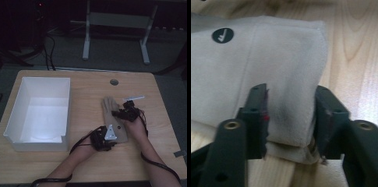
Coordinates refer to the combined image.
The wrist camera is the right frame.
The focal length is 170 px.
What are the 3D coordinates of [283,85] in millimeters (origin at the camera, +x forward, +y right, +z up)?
(109, -1, 5)

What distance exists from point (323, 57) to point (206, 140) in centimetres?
9.4

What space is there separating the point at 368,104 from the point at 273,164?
0.073 m

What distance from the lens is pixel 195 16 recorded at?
166mm

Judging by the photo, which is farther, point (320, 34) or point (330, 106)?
point (320, 34)

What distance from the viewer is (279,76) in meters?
0.114

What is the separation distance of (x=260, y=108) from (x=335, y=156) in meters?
0.039

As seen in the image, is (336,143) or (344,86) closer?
(336,143)

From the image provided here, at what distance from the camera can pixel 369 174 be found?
5.2 cm

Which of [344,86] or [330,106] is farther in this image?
[344,86]

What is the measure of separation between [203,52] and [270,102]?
2.96 inches

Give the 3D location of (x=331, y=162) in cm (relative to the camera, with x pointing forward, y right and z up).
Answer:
(9.7, 2.6, -3.9)

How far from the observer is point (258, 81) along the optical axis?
0.378 ft

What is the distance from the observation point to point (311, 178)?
3.85 inches

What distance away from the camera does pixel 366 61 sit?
0.432 ft

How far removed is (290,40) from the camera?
0.132m

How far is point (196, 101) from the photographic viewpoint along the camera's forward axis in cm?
11.0

